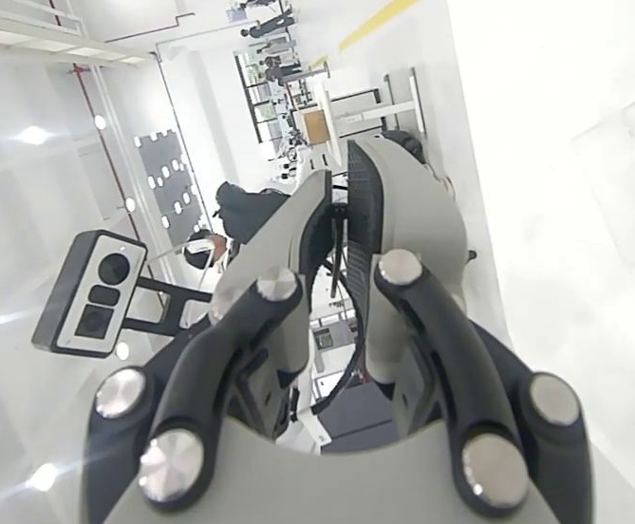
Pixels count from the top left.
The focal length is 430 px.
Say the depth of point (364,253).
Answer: 0.11 m.
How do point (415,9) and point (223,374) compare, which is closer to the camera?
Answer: Point (223,374).
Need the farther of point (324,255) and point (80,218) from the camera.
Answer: Point (80,218).
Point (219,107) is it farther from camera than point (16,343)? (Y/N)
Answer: Y.
